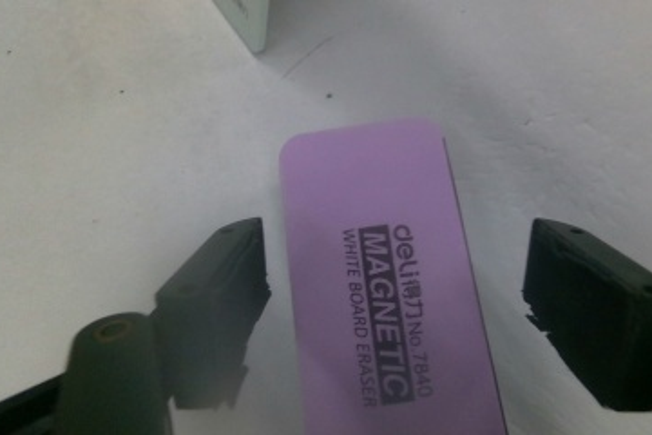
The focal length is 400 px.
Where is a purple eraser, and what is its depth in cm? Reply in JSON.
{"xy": [395, 368], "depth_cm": 10.2}
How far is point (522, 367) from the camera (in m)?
0.127
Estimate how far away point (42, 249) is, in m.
0.142
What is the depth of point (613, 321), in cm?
6.9
